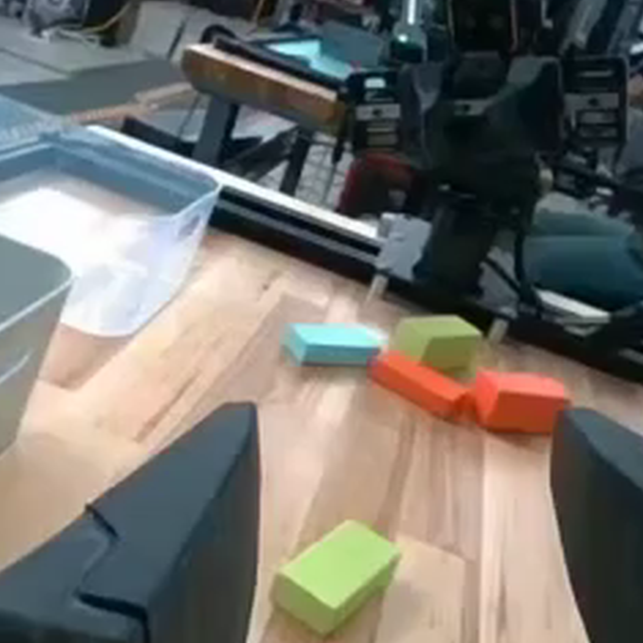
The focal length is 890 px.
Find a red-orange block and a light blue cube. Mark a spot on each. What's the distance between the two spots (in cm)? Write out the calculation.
Red-orange block: at (403, 373), depth ~ 57.7 cm
Light blue cube: at (318, 343), depth ~ 57.0 cm
Difference in the image plane ~ 5.8 cm
Depth difference = 57.7 - 57.0 = 0.7 cm
Total distance = sqrt(difference in the image plane**2 + depth difference**2) = sqrt(5.8**2 + 0.7**2) = 5.8 cm
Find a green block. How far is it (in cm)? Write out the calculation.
Position in the image: (335, 575)
Edges: (312, 548), (361, 604)
Size in pixels = sqrt((361 - 312)**2 + (604 - 548)**2) = 74 px
True size ~ 3.0 cm
Depth = focal length * true size / size in pixels = 890 * 3.0 / 74 = 36.1 cm
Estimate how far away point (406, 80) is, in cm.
64.1
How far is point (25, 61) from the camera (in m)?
4.182
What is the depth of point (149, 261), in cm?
53.2
